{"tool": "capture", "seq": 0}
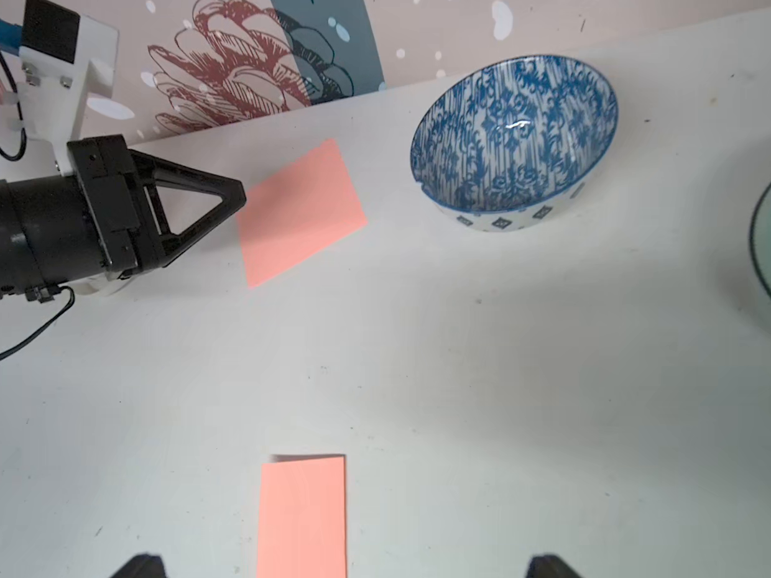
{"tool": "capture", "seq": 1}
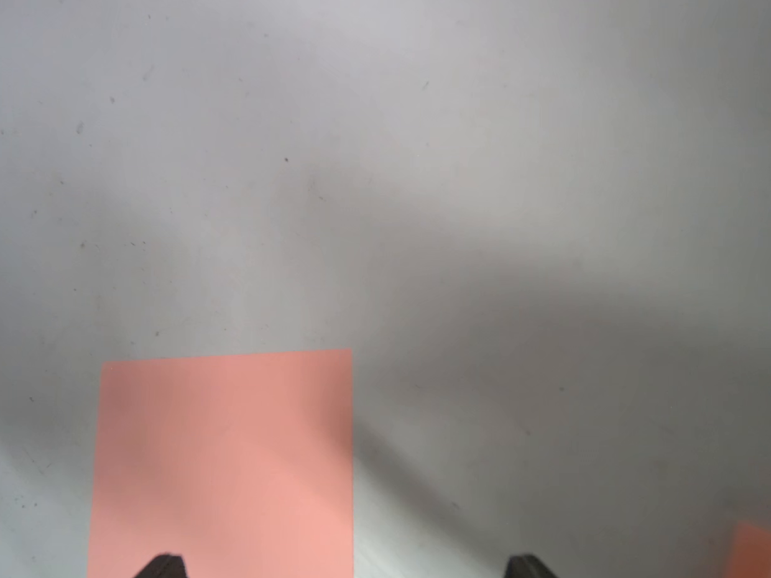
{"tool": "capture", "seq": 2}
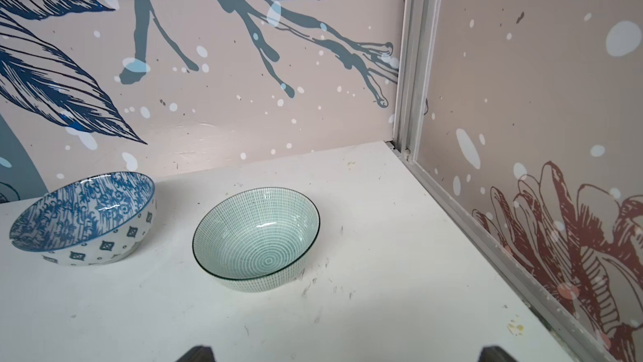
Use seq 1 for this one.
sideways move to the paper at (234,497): left by 4.0 centimeters
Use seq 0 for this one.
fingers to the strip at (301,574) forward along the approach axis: 10.5 centimeters
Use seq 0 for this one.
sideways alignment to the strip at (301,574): left by 2.6 centimeters
